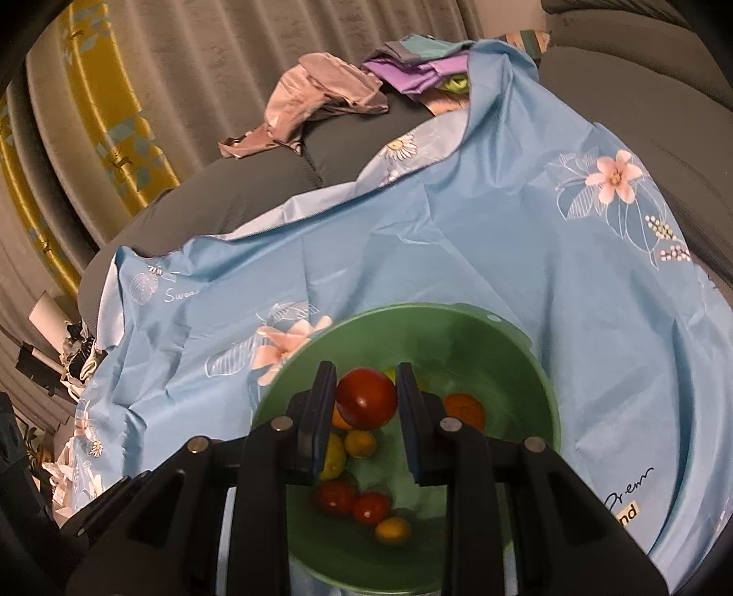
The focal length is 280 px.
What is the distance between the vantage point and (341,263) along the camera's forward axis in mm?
396

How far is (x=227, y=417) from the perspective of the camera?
27.7 cm

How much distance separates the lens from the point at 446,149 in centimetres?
42.9

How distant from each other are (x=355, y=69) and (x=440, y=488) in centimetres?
59.0

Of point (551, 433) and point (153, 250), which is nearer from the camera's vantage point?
point (551, 433)

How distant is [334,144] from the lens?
48.0cm

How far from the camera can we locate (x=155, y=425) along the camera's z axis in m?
0.29

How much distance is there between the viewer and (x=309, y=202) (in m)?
0.49

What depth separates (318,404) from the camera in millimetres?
88

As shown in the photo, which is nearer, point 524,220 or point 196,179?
point 524,220

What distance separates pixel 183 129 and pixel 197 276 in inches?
23.93

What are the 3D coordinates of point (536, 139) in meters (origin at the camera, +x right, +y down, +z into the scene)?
(0.316, -0.302, 0.394)

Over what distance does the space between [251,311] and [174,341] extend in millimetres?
155

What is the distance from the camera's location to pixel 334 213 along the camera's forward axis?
19.93 inches

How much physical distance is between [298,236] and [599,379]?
50.9cm

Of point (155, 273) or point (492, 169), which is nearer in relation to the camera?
point (492, 169)

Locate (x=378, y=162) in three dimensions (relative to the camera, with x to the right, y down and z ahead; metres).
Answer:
(0.019, -0.238, 0.449)

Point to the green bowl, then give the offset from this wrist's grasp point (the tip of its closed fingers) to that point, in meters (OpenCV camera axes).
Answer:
(512, 361), offset (0.095, 0.004, 0.037)
